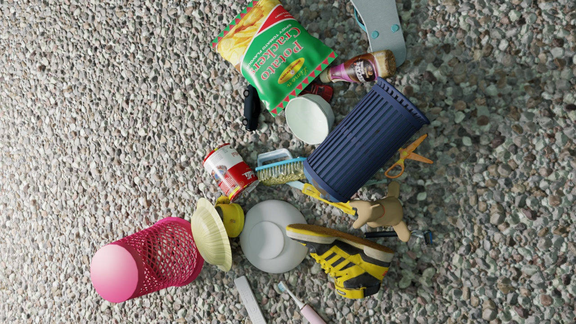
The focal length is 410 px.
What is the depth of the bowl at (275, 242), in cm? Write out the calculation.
Edges: (273, 199), (273, 273)
Physical size parallel to the image plane ~ 17.3 cm
Apparent size = 273 - 199 = 74 px
Depth = focal length * physical size / apparent size = 410 * 17.3 / 74 = 95.9 cm
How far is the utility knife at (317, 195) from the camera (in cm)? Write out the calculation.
Edges: (288, 181), (356, 214)
Physical size parallel to the image plane ~ 17.4 cm
Apparent size = sqrt((356 - 288)**2 + (214 - 181)**2) = 76 px
Depth = focal length * physical size / apparent size = 410 * 17.4 / 76 = 93.9 cm
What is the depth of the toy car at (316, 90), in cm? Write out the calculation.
Edges: (301, 91), (332, 98)
Physical size parallel to the image plane ~ 7.3 cm
Apparent size = sqrt((332 - 301)**2 + (98 - 91)**2) = 32 px
Depth = focal length * physical size / apparent size = 410 * 7.3 / 32 = 93.5 cm
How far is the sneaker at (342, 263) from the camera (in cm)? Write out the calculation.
Edges: (285, 228), (391, 262)
Physical size parallel to the image plane ~ 24.3 cm
Apparent size = sqrt((391 - 285)**2 + (262 - 228)**2) = 111 px
Depth = focal length * physical size / apparent size = 410 * 24.3 / 111 = 89.8 cm
